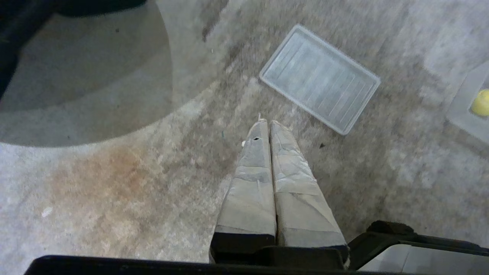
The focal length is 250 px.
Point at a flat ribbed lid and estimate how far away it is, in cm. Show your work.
Pixel: (321, 78)
Opposite edges: (276, 49), (364, 108)
Apparent size = √((364 - 276)² + (108 - 49)²) = 106 px
Actual size ≈ 27.4 cm
Depth = focal length × actual size / apparent size = 250 × 27.4 / 106 = 64.6 cm
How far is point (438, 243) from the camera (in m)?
0.369
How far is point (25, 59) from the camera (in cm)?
63.2
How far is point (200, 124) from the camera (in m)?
0.622
